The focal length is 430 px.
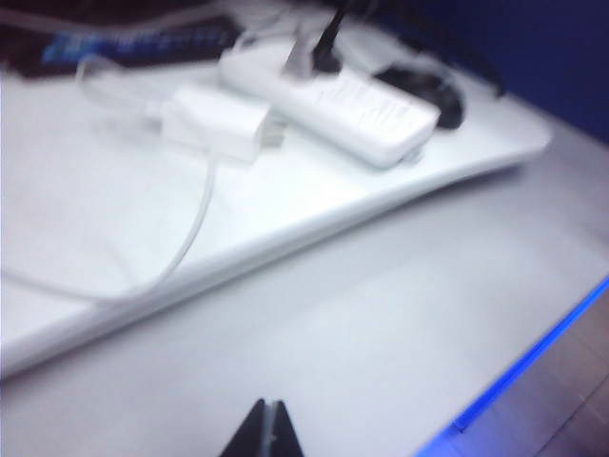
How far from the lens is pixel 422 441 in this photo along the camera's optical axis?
0.772 feet

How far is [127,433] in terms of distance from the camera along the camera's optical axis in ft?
0.687

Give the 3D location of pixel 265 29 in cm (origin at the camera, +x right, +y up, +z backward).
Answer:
(-5.5, 22.9, -49.8)

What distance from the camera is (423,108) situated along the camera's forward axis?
0.362 metres

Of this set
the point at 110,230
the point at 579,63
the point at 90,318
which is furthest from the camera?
the point at 579,63

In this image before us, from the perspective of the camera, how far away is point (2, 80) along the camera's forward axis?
323 mm

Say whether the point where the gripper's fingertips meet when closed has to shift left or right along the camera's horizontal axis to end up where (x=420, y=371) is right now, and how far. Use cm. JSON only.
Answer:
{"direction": "right", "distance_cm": 7.6}

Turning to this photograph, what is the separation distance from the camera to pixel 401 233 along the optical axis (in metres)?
0.362

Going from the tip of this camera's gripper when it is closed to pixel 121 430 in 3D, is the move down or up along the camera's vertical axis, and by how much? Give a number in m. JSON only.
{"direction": "down", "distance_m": 0.059}

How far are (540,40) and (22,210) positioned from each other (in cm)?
67.7

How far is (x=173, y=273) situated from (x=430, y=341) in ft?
0.561

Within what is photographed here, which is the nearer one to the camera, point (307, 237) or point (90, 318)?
point (90, 318)

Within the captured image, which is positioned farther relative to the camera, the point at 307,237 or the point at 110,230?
the point at 307,237

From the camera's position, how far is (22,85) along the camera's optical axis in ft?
1.060

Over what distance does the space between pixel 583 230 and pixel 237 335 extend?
356 millimetres

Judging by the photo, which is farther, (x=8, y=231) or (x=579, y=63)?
(x=579, y=63)

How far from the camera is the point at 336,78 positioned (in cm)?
37.0

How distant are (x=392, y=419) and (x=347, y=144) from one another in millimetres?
195

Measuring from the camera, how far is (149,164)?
28.5cm

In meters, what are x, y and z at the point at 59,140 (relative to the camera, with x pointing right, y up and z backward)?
(-0.166, 0.058, -0.285)

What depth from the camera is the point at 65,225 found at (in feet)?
0.766

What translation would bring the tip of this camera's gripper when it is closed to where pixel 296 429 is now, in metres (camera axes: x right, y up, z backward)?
(0.001, -0.066, -0.131)

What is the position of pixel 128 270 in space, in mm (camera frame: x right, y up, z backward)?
(-93, -21, -219)

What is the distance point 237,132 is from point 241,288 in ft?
0.342

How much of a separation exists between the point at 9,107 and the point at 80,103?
45mm

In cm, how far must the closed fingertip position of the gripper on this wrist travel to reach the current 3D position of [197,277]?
15.2

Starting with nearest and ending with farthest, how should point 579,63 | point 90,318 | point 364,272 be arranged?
point 90,318 < point 364,272 < point 579,63
